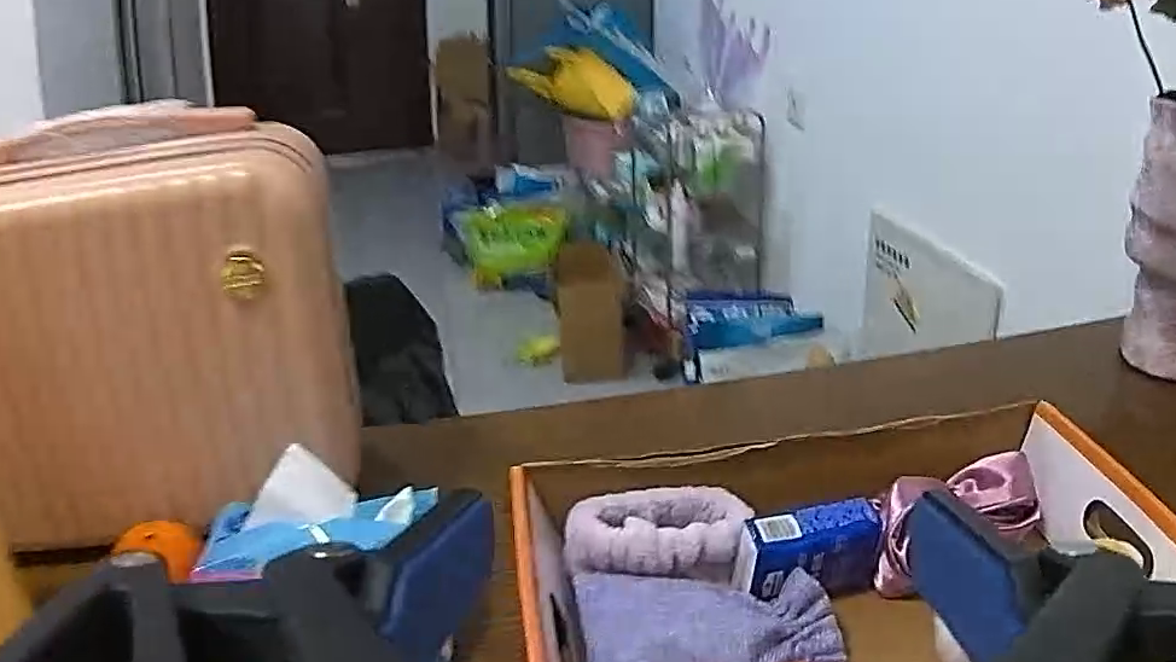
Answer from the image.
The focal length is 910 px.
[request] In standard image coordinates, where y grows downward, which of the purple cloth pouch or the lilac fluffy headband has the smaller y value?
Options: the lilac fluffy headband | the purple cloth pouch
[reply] the lilac fluffy headband
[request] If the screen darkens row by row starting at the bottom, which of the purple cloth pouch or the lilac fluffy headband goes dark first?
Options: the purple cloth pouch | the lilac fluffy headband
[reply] the purple cloth pouch
